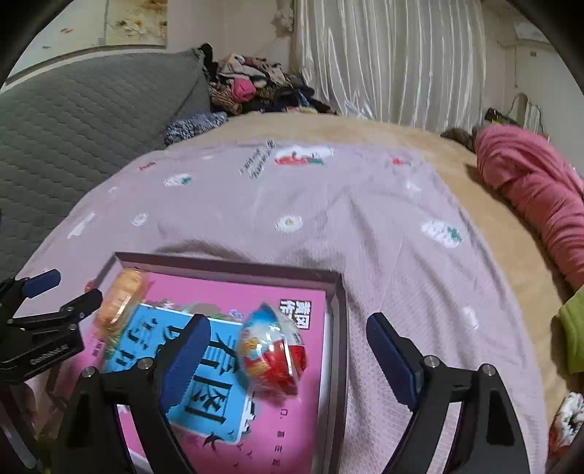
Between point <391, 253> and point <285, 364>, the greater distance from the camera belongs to point <391, 253>.
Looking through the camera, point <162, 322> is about 8.1 in away.
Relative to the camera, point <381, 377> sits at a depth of 6.3 in.
